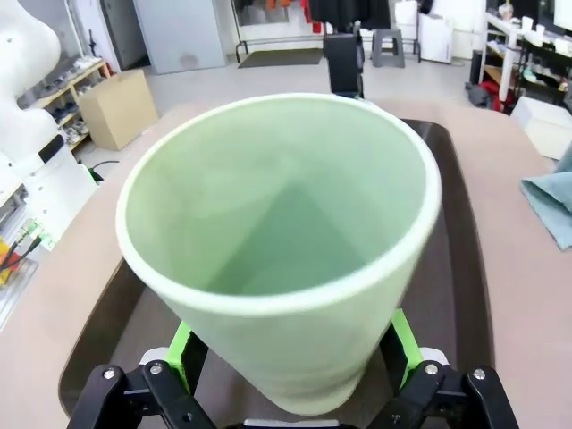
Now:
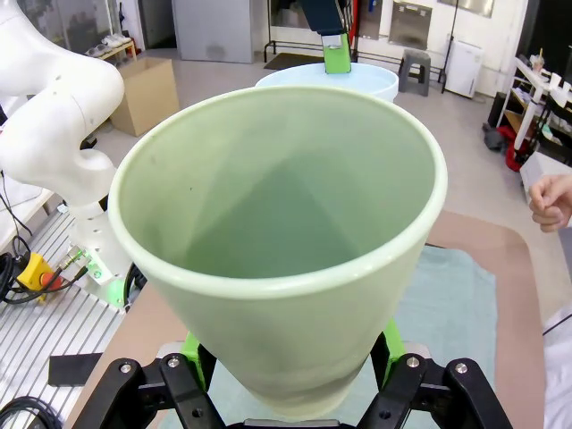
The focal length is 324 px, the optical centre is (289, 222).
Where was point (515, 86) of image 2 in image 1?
[489, 39]
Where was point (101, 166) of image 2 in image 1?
[40, 116]
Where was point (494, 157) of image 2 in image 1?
[482, 113]
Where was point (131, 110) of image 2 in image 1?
[110, 125]
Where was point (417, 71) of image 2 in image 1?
[391, 46]
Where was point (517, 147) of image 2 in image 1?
[502, 99]
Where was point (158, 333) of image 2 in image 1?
[77, 259]
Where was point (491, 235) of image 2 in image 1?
[472, 116]
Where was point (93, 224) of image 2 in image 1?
[36, 181]
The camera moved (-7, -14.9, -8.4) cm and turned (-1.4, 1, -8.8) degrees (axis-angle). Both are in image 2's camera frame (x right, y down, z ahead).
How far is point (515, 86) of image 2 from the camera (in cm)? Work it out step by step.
In image 1: (489, 39)
Lens distortion: too large to triangulate
Depth by eye ≈ 217.9 cm
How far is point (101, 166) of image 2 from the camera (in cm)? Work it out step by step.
In image 1: (40, 116)
Lens distortion: too large to triangulate
Depth by eye ≈ 46.2 cm
